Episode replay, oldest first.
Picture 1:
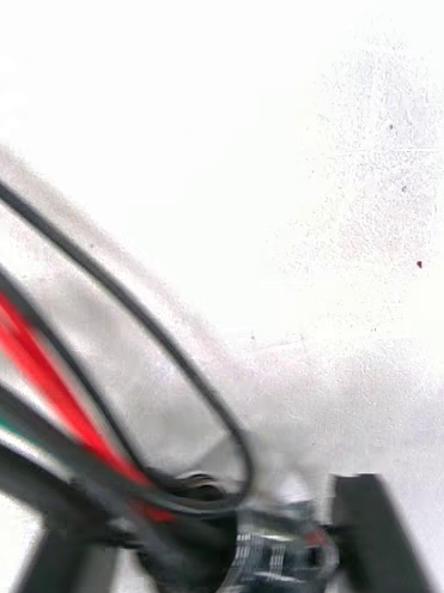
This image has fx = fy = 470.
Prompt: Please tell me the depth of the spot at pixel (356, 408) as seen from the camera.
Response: Roughly 10.1 cm.

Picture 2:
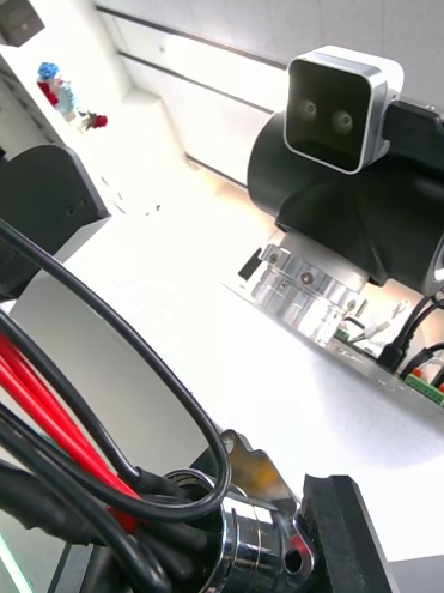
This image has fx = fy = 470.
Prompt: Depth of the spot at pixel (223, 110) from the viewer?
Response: About 273.7 cm from the camera.

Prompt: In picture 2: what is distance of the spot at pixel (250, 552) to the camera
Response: 8.8 cm from the camera.

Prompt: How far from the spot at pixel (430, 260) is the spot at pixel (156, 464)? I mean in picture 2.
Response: I get 15.3 cm.

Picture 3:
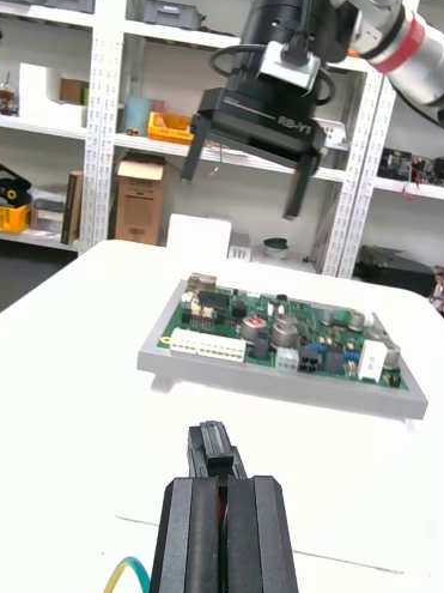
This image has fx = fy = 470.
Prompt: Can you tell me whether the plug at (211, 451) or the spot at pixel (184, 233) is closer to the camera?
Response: That's the plug at (211, 451).

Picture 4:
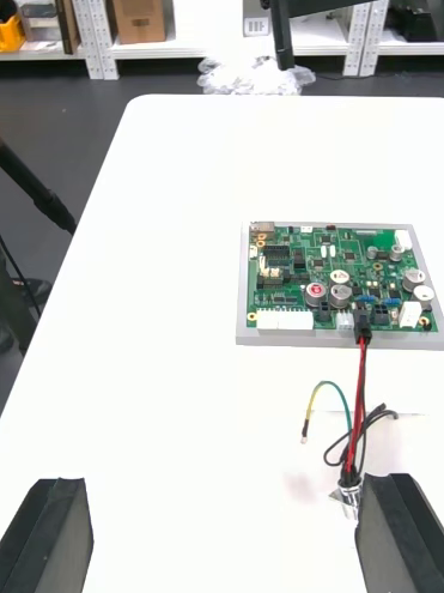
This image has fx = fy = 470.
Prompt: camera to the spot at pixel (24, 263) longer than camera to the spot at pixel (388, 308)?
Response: Yes.

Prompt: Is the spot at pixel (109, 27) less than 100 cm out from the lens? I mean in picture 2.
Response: No.

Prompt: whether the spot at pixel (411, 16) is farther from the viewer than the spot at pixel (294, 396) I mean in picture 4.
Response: Yes.

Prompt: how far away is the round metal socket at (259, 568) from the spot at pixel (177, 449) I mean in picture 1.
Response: Around 2.7 cm.

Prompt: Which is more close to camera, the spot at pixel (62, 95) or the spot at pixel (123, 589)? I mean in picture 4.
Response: the spot at pixel (123, 589)

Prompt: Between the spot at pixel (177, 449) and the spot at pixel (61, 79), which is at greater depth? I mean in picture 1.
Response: I think the spot at pixel (177, 449).

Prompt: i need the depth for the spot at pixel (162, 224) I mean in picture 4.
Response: Approximately 76.9 cm.

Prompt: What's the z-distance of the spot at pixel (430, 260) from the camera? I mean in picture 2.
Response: Looks like 21.9 cm.

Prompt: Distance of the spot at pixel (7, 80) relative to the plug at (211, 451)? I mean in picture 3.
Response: The distance is about 324.3 cm.

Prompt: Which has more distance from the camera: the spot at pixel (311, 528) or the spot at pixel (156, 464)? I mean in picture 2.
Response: The spot at pixel (156, 464) is the farther one.

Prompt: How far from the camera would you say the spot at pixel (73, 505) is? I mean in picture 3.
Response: Maybe 38.2 cm.

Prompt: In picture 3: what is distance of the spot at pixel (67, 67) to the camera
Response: 274.2 cm or so.

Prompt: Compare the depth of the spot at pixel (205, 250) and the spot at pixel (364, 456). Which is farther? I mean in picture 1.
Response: I'd go with the spot at pixel (364, 456).

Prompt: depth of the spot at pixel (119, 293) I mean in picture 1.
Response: Looks like 8.3 cm.

